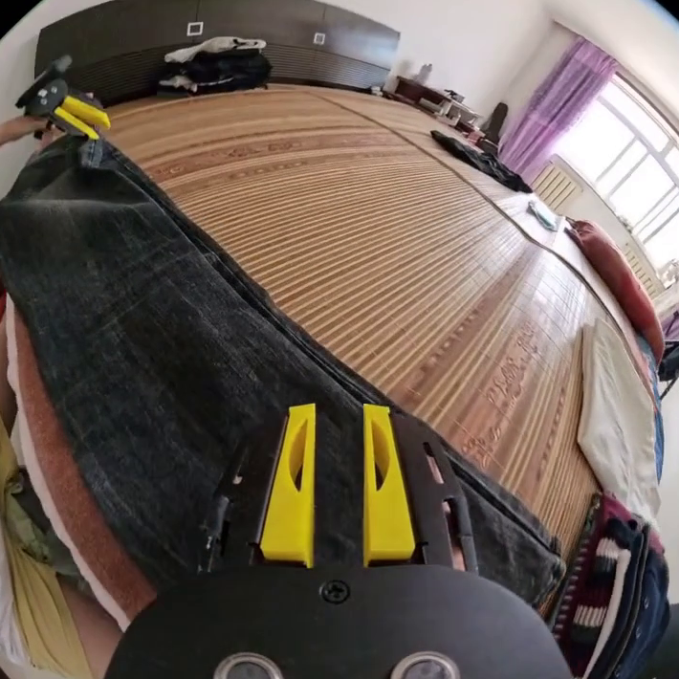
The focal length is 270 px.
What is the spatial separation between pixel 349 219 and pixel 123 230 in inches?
12.72

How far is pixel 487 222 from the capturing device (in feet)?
1.94

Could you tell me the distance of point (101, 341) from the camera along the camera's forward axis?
0.20m

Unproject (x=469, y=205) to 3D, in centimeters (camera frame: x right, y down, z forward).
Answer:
(33.1, -35.7, 61.5)

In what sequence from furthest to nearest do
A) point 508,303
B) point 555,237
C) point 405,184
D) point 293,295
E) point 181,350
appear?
point 555,237
point 405,184
point 508,303
point 293,295
point 181,350

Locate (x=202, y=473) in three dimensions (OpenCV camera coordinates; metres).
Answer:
(-0.106, 0.099, 0.172)

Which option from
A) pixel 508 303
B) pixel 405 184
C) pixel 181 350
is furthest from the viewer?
pixel 405 184

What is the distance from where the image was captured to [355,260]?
1.174 feet

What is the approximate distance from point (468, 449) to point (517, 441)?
0.269 ft

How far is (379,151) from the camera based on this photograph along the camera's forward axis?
632 mm

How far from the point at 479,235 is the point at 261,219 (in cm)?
45.0

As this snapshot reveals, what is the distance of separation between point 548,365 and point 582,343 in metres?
0.20

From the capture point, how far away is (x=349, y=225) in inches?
15.67

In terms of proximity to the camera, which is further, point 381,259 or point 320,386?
point 381,259

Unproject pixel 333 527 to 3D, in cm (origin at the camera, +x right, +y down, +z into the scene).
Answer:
(-0.5, 13.9, 16.9)

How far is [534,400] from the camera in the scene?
301 mm

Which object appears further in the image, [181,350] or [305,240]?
[305,240]

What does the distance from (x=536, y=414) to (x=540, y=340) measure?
153 millimetres

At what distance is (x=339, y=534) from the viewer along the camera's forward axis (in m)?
0.17

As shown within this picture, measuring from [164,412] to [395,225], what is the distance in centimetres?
42.4

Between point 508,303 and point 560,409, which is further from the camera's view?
point 508,303

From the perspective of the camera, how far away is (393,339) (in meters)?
0.30

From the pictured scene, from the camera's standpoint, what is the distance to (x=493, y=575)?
16.2 centimetres
